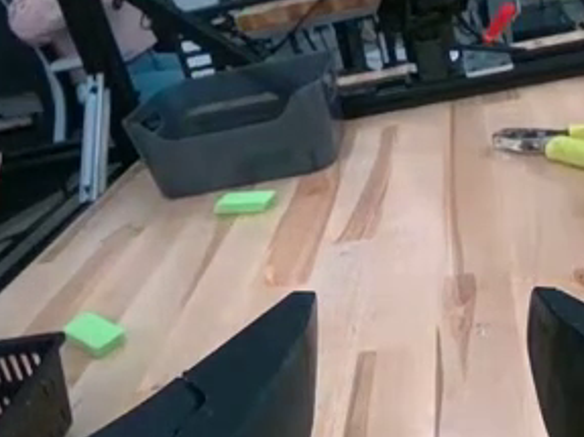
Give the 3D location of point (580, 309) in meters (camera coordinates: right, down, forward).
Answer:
(0.043, 0.014, 0.094)

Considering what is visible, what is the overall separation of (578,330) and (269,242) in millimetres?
437

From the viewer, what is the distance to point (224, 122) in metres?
0.70

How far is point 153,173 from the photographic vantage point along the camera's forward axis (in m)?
0.63

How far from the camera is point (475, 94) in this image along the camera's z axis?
0.70 metres

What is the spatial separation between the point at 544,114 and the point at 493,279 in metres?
0.27

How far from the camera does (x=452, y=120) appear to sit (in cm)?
64.9

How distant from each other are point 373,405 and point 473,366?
0.177 feet

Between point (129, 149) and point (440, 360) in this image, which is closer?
point (440, 360)

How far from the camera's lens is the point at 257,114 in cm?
69.4

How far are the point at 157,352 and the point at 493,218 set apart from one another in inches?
9.49

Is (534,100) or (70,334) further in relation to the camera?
(534,100)

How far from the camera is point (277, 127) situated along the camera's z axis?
0.60 metres

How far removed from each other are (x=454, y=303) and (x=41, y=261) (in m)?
0.39

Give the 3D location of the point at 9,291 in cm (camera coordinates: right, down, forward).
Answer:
(-22.8, 6.0, 57.5)

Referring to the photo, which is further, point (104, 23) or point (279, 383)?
point (104, 23)

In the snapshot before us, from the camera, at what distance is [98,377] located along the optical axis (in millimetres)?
423

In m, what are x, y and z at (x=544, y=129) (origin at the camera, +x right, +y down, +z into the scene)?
(0.225, -0.080, 0.570)

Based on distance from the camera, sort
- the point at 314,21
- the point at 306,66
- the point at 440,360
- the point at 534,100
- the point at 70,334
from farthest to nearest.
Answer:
1. the point at 314,21
2. the point at 306,66
3. the point at 534,100
4. the point at 70,334
5. the point at 440,360

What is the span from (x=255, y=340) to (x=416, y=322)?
0.988ft

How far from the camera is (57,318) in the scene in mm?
509

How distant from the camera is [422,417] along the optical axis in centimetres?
30.9

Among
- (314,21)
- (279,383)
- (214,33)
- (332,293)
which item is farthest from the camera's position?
(314,21)
